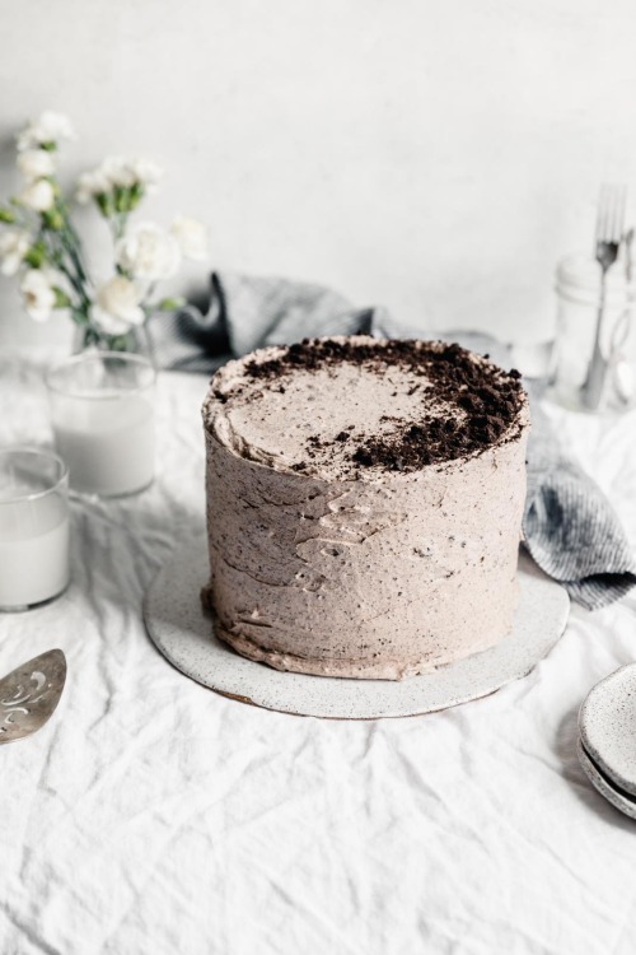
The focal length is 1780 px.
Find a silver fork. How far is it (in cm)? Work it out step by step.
Location: (604, 260)
Edge pixels: (592, 410), (615, 186)
Size in pixels = √((615 − 592)² + (410 − 186)²) = 225 px
Physical size ≈ 16.5 cm
Distance = focal length × physical size ÷ size in pixels = 1780 × 16.5 ÷ 225 = 130.5 cm
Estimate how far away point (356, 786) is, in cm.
96.7
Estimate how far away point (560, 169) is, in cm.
137.7
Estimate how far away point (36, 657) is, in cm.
104.6
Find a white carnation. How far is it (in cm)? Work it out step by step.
Location: (149, 252)
Edge pixels: (117, 243), (179, 262)
Size in pixels = √((179 − 117)² + (262 − 243)²) = 65 px
Physical size ≈ 4.6 cm
Distance = focal length × physical size ÷ size in pixels = 1780 × 4.6 ÷ 65 = 126.0 cm
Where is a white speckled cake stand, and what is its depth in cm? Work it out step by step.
Location: (342, 694)
Edge pixels: (155, 644), (537, 660)
Size in pixels = √((537 − 155)² + (660 − 644)²) = 382 px
Physical size ≈ 22.3 cm
Distance = focal length × physical size ÷ size in pixels = 1780 × 22.3 ÷ 382 = 103.9 cm
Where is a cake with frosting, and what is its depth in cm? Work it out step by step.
Location: (363, 504)
Edge pixels: (330, 675), (396, 341)
Size in pixels = √((396 − 330)² + (675 − 341)²) = 340 px
Physical size ≈ 19.4 cm
Distance = focal length × physical size ÷ size in pixels = 1780 × 19.4 ÷ 340 = 101.6 cm
